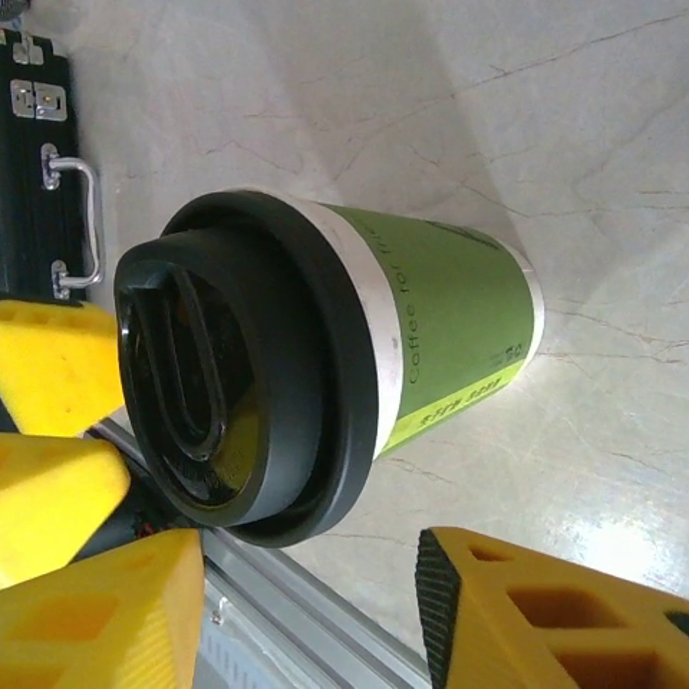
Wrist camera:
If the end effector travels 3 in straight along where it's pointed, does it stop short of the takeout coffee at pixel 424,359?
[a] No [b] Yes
a
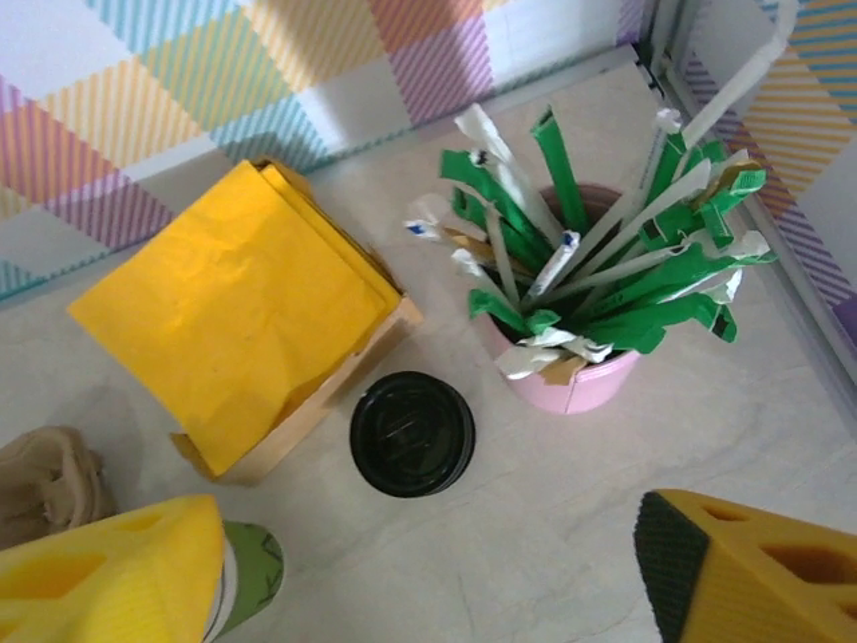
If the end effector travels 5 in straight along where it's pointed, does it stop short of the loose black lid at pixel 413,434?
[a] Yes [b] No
a
